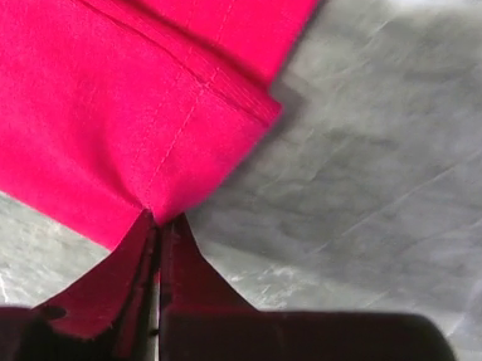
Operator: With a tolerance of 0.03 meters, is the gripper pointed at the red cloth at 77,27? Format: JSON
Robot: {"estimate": false}
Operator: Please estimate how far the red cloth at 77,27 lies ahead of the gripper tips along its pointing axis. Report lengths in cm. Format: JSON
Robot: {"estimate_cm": 1.5}
